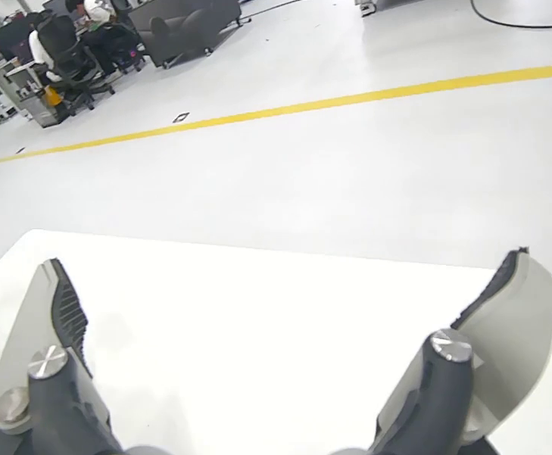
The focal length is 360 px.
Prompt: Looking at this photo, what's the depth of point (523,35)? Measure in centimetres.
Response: Approx. 165.9 cm.

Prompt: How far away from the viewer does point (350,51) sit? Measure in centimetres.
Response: Approx. 206.2 cm.

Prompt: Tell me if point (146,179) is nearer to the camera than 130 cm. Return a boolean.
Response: False

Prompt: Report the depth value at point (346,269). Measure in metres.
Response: Approx. 0.364 m.

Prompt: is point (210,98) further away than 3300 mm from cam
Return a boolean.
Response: False

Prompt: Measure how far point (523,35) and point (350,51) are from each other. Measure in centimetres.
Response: Approx. 85.4 cm.

